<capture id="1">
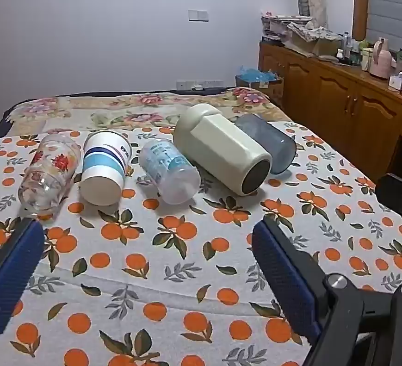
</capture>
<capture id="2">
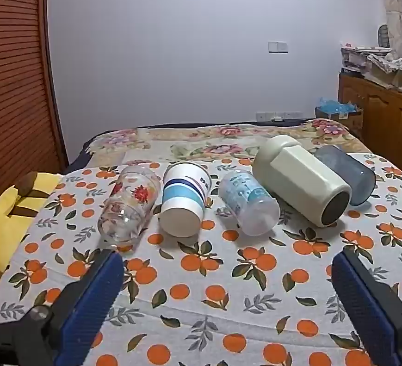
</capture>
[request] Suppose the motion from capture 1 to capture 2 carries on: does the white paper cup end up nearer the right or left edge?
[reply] right
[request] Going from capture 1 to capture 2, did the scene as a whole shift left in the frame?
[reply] no
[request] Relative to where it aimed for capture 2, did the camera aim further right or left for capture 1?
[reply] right
